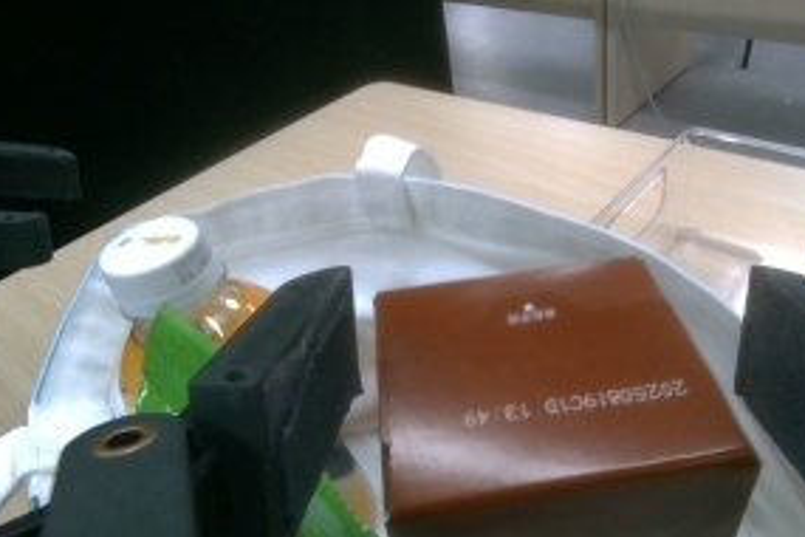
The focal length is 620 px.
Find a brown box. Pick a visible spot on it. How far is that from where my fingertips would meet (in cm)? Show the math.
Where the fingertips would meet: pixel (542, 303), depth ≈ 11.2 cm
Brown box: pixel (571, 464), depth ≈ 8.5 cm
Ahead = object depth - fingertip depth = 8.5 - 11.2 = -2.7 cm
Right of the fingertips ≈ 0.2 cm
Down from the fingertips ≈ 2.1 cm
Distance = sqrt(ahead^2 + right^2 + down^2) = sqrt((-2.7)^2 + 0.2^2 + 2.1^2) = 3.4 cm
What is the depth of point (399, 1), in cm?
141.6
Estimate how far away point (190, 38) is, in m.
1.250
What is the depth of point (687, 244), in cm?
41.7
